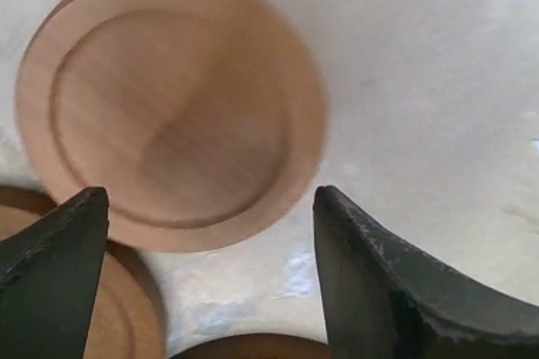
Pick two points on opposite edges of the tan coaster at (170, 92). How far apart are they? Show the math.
True size ~ 8.8 cm
Opposite edges: (48, 19), (297, 198)
Size in the image = sqrt((297 - 48)**2 + (198 - 19)**2) = 307 px
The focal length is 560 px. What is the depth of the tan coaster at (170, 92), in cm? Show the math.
Distance = focal length * true size / size in the image = 560 * 8.8 / 307 = 16.1 cm
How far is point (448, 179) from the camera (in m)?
0.172
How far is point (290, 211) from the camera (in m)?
0.180
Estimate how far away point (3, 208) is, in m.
0.173
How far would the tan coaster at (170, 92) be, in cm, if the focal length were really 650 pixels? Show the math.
Distance = focal length * true size / size in the image = 650 * 8.8 / 307 = 18.6 cm
